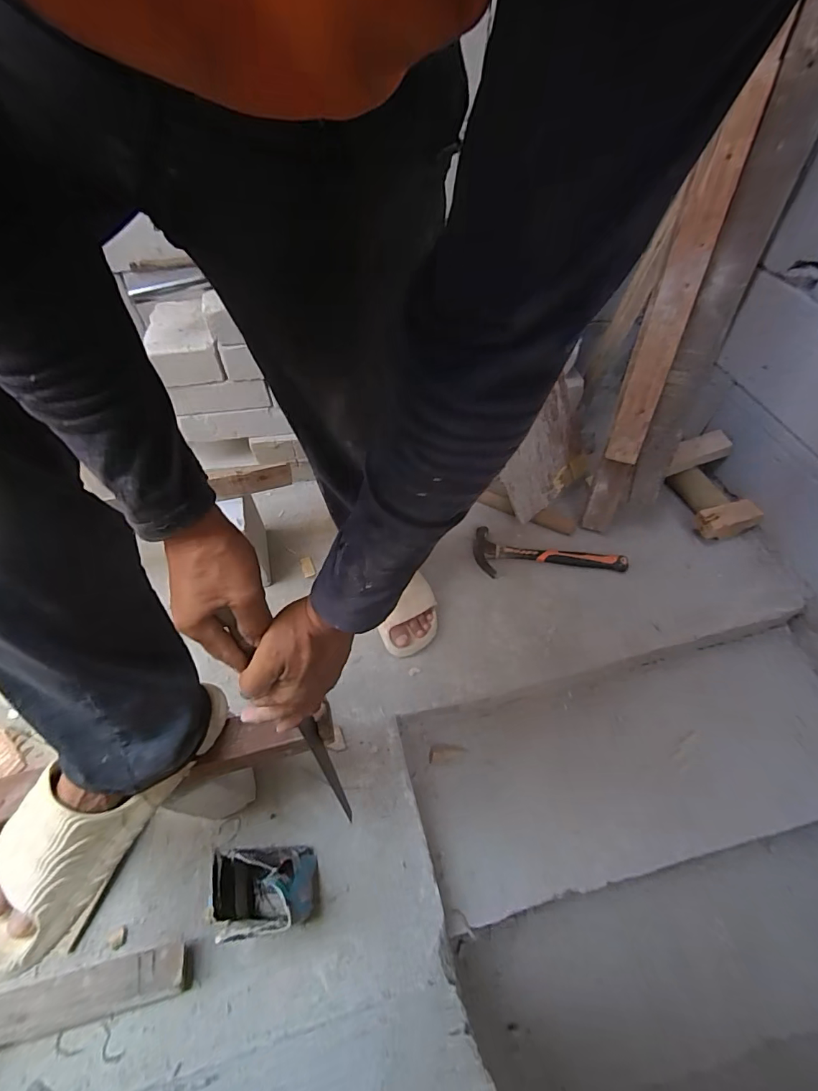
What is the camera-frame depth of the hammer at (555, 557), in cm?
100.0
